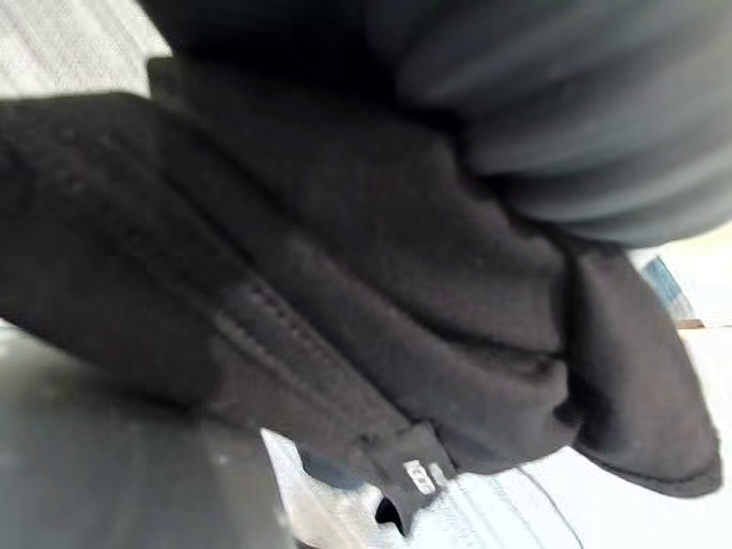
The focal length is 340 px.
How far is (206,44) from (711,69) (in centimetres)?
9.1

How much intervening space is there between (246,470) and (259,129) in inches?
3.23

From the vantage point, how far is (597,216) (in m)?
0.076

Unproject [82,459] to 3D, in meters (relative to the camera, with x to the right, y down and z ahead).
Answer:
(-0.070, 0.041, 0.082)

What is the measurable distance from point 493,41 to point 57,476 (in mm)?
124

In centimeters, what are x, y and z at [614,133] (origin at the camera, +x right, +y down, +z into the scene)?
(4.4, -2.8, 6.4)

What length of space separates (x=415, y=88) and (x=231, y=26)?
3.8 centimetres

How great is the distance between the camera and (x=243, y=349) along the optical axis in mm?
78

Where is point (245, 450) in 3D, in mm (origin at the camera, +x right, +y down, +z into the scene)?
(-34, 44, 92)

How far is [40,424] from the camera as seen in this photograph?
81mm

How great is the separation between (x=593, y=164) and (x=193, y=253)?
0.084 meters

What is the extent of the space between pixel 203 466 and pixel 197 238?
0.052m

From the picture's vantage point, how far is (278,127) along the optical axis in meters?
0.069

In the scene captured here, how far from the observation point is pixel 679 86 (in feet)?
0.187

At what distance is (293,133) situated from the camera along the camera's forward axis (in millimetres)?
69

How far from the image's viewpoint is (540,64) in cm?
5.8

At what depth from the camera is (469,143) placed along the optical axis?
0.071m

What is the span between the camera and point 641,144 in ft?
0.214
